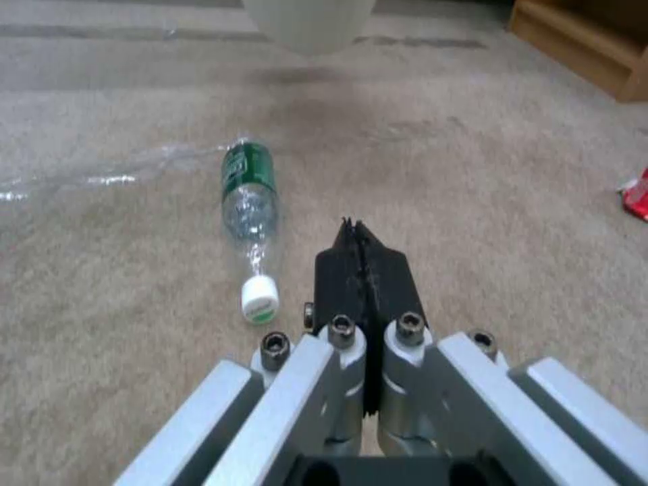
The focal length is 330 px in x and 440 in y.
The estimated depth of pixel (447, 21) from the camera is 0.982 m.
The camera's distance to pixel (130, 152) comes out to 0.435 m.
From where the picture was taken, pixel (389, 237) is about 0.406 m away.
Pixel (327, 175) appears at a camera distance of 0.463 m.
